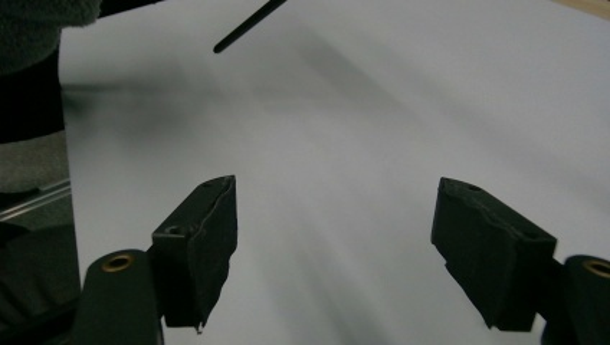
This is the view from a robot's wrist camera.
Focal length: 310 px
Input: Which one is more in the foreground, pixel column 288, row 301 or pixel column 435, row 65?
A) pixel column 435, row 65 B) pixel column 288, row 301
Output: B
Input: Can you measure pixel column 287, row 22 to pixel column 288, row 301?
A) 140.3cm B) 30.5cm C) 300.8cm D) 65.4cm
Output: B
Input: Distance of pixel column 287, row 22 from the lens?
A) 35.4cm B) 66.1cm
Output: A
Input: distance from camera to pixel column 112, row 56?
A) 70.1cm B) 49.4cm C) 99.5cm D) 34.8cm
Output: D
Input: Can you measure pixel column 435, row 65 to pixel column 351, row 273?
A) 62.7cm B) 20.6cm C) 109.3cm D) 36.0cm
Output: B
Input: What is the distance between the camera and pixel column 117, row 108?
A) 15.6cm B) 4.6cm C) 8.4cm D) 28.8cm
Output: D
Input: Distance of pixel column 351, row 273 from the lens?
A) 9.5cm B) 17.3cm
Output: B
